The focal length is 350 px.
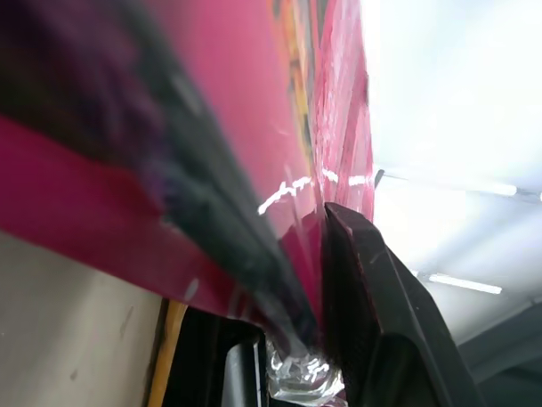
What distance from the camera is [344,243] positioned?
72 millimetres

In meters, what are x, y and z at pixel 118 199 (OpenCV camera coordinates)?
(-0.025, -0.001, 0.058)

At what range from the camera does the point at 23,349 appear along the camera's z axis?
0.080 m

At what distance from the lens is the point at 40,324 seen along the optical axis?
0.277ft

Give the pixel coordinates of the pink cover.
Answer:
(249, 108)

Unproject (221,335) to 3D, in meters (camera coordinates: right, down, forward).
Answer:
(-0.010, 0.026, 0.070)

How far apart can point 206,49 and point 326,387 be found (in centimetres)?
8.2

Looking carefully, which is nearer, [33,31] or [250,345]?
[33,31]

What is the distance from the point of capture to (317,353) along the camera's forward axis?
0.075 meters

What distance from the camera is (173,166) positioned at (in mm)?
60

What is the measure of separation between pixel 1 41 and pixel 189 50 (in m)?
0.026

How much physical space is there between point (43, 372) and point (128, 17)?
0.299ft

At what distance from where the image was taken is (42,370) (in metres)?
0.090

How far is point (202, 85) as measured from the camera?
0.062 meters

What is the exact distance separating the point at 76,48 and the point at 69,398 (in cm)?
10.4

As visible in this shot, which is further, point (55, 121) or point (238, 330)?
point (238, 330)

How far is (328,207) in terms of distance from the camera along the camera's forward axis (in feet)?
0.278

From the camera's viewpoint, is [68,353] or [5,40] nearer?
[5,40]
